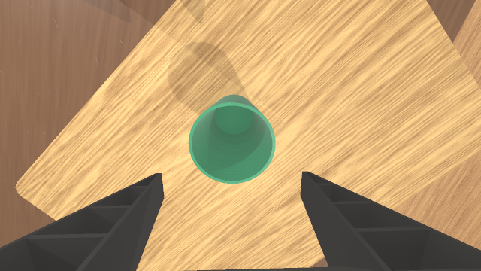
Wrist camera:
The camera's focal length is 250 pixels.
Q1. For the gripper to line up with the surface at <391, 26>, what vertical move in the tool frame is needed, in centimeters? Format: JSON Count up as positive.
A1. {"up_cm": 9.8}

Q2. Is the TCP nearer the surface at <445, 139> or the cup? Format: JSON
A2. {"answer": "cup"}

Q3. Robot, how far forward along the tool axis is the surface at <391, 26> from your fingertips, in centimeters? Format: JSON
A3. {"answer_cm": 20.7}

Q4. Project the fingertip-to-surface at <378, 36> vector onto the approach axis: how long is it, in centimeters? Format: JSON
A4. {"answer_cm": 20.7}

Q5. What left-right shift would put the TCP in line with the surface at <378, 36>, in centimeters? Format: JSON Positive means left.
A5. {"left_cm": -18.2}

